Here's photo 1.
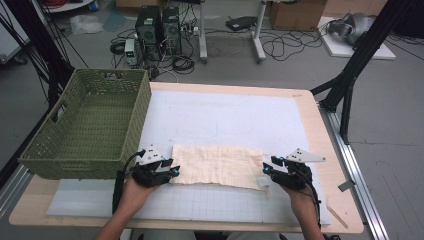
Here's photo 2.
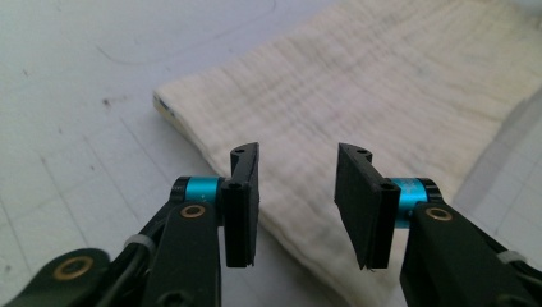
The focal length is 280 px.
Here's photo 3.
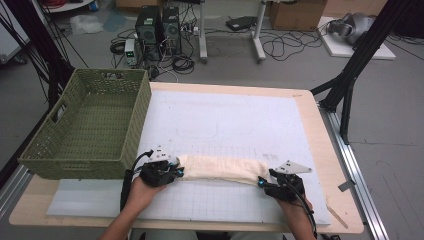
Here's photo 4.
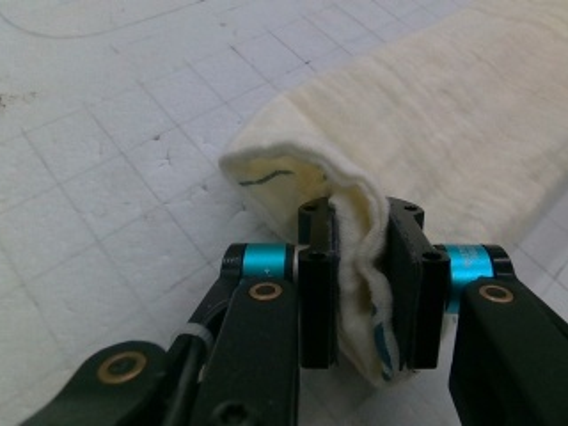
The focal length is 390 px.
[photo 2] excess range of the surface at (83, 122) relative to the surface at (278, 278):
37mm
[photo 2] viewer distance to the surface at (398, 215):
76mm
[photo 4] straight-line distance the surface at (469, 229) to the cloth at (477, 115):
59mm
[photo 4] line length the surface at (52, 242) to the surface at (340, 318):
82mm
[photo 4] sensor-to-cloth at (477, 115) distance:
141mm
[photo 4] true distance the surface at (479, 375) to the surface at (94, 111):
137mm
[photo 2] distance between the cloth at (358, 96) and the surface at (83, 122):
160mm
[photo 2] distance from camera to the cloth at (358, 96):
176mm
